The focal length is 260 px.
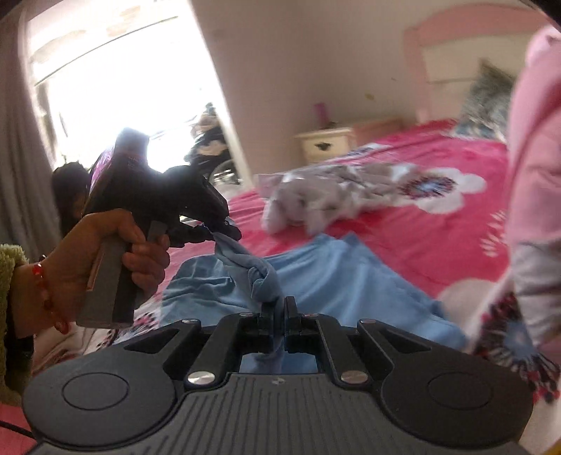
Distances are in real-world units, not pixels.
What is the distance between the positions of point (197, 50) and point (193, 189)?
176.4 cm

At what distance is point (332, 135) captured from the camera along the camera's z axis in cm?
126.3

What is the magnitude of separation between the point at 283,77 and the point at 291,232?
149.8 cm

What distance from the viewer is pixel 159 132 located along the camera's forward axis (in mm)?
2720

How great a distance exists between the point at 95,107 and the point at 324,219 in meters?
3.382

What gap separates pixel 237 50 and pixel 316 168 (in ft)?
4.468

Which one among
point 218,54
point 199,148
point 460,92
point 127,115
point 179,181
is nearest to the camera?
point 179,181

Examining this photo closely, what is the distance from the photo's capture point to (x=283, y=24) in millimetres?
1369

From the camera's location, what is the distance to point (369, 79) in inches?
50.46

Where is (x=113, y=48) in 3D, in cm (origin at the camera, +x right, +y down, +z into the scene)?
(-192.9, -223.7, 194.2)

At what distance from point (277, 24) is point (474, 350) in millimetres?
2002

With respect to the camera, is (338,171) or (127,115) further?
(127,115)

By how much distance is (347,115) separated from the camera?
1.583 m

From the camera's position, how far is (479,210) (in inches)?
12.45

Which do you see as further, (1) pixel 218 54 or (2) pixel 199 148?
(2) pixel 199 148

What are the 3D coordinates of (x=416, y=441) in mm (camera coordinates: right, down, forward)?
(26, 38, 34)

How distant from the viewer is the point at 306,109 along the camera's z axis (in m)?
1.611

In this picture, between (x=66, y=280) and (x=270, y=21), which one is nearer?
(x=66, y=280)

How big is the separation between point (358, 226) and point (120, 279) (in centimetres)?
34.3

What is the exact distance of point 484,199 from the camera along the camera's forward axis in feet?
1.101

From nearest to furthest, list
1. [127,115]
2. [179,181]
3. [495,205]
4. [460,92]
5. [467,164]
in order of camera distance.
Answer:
1. [179,181]
2. [495,205]
3. [467,164]
4. [460,92]
5. [127,115]

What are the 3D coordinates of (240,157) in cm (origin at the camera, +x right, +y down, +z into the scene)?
(-27.0, -56.2, 169.2)

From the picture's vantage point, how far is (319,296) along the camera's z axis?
0.875ft
